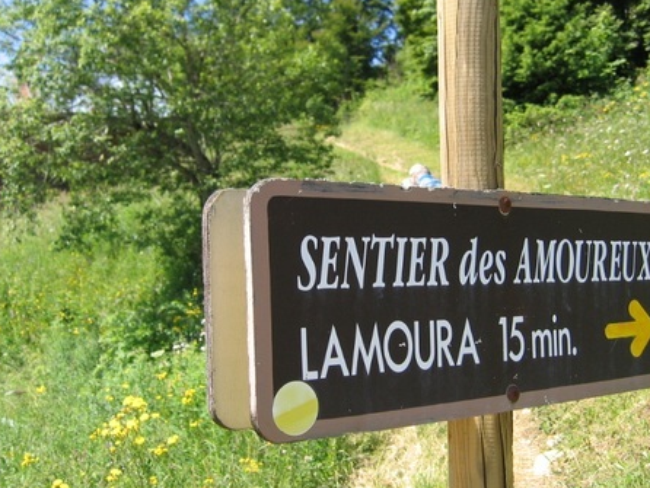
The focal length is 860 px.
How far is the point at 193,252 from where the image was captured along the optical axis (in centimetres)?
1260

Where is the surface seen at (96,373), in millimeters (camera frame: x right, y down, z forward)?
(-2743, 1563, 10566)

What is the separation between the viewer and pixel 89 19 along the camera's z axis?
37.7 ft

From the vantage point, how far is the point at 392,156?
21.5 m

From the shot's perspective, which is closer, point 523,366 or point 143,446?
point 523,366

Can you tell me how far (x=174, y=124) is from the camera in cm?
1208

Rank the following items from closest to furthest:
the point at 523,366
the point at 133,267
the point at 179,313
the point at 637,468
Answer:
the point at 523,366
the point at 637,468
the point at 179,313
the point at 133,267

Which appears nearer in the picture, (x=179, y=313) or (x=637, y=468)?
(x=637, y=468)

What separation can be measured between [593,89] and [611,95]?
971mm

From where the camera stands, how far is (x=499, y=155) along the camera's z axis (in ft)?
6.64

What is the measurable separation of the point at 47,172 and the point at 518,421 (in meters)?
8.14

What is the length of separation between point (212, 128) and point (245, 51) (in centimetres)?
117

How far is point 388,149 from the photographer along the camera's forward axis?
2279 cm

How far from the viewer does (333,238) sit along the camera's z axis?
1.56 metres

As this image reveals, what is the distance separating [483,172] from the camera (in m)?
1.98

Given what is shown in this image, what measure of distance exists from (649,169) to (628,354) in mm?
8326

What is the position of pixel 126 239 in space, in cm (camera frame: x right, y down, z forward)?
(-302, -7, 1331)

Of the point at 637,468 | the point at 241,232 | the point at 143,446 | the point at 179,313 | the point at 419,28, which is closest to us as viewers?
the point at 241,232

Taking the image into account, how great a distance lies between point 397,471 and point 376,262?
4.48 metres

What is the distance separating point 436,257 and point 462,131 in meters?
0.42

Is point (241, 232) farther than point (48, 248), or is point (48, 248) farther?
point (48, 248)

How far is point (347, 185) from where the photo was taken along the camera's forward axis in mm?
1577

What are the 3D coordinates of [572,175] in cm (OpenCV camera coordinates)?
(340, -94, 1167)
